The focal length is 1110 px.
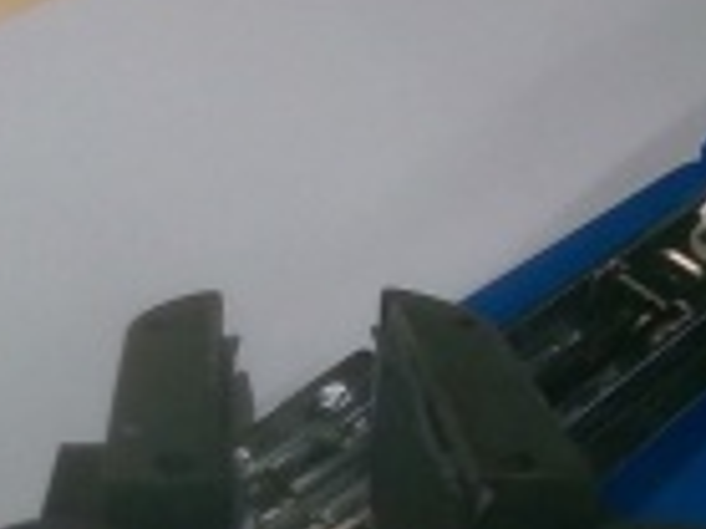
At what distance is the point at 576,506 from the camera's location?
7.6cm

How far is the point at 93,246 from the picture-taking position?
0.19 meters

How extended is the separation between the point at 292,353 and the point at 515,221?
0.172ft

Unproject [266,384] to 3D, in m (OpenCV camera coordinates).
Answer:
(-0.014, 0.019, 0.172)

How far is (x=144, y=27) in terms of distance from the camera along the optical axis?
0.24 metres

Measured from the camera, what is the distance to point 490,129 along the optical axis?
0.737 feet

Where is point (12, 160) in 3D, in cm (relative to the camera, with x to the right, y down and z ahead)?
(-6.6, -2.0, 20.8)

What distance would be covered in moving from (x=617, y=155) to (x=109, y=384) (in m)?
0.11

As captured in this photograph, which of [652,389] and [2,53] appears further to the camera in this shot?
[2,53]

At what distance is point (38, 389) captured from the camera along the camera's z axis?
0.551 ft

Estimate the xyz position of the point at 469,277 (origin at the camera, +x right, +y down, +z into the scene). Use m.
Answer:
(0.019, 0.002, 0.194)

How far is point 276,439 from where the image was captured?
0.386 ft

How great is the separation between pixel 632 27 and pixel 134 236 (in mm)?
125

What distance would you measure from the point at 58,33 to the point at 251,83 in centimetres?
4.7

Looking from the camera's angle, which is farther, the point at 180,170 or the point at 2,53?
the point at 2,53

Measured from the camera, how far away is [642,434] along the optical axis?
140 millimetres

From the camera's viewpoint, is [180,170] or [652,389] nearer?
[652,389]

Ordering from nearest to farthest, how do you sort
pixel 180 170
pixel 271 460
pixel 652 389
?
pixel 271 460 → pixel 652 389 → pixel 180 170

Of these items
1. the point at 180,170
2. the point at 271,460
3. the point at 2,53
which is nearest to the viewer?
the point at 271,460

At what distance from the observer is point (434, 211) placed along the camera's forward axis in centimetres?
20.6

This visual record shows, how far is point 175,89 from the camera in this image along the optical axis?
0.23m

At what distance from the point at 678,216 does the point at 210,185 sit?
0.281 feet
